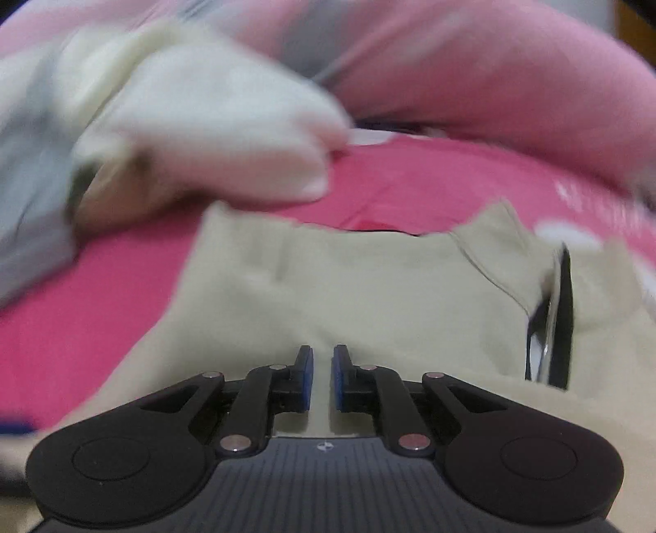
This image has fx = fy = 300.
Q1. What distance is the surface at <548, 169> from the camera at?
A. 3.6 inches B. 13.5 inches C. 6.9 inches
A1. B

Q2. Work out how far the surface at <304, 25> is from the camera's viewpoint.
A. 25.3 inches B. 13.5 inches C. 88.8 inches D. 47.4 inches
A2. B

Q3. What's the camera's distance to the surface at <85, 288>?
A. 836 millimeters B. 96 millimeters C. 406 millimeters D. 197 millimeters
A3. D

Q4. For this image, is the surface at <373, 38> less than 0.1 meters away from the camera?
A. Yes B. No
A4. B

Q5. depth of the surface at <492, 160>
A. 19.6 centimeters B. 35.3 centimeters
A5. B

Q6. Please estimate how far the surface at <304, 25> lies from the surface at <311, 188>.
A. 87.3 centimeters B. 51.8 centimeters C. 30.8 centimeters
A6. C

